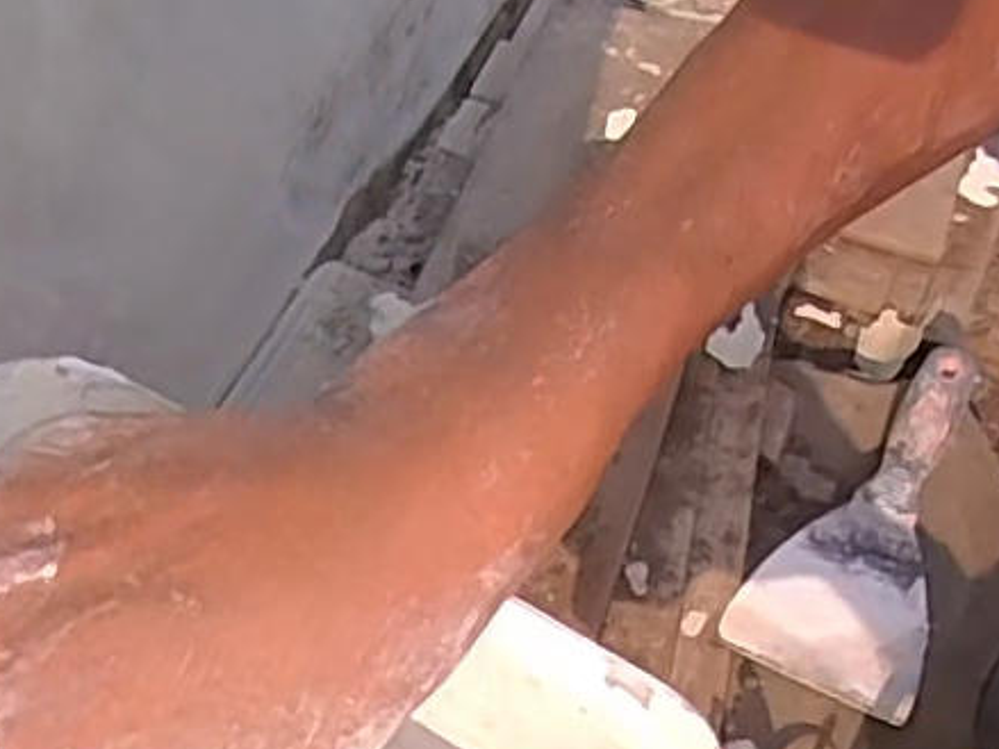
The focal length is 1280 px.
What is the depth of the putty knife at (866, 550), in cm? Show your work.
Opposite edges: (963, 349), (807, 689)
Actual size across the view ~ 18.7 cm
Size in the image = sqrt((963 - 807)**2 + (689 - 349)**2) = 374 px
Depth = focal length * actual size / size in the image = 1280 * 18.7 / 374 = 64.0 cm
